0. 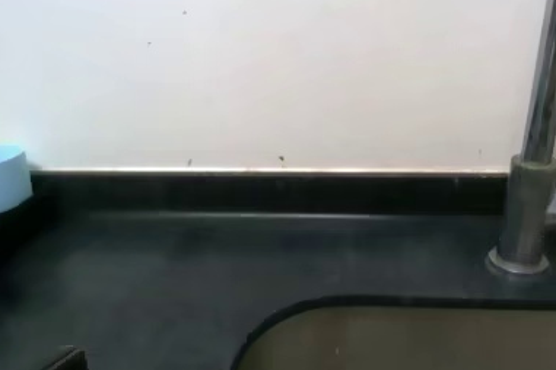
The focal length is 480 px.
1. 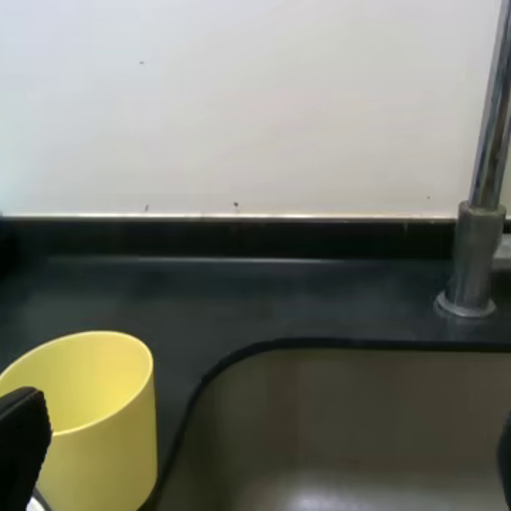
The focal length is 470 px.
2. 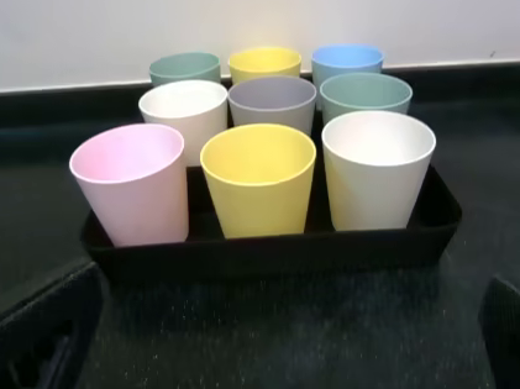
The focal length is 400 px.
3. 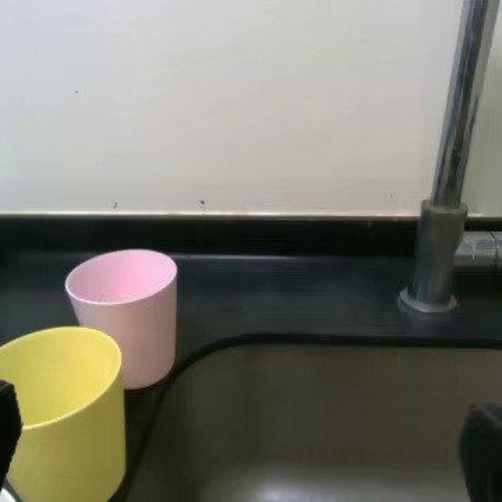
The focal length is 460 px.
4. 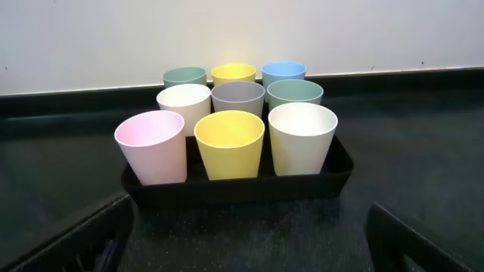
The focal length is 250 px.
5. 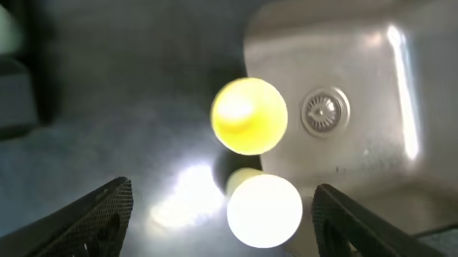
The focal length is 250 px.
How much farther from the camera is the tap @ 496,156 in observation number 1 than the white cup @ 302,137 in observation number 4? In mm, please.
110 mm
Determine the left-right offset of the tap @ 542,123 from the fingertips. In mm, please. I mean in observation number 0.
Right: 163 mm
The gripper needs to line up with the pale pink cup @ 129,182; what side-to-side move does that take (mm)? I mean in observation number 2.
Left: 96 mm
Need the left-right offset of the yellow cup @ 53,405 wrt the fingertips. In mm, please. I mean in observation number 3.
Left: 110 mm
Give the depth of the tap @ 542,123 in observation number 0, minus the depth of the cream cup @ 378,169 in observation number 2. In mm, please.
117 mm
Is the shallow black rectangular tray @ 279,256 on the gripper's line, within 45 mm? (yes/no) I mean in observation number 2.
No
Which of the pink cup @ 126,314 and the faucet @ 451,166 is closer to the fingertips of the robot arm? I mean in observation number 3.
The pink cup
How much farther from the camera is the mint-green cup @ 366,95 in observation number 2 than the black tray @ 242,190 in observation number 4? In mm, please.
92 mm
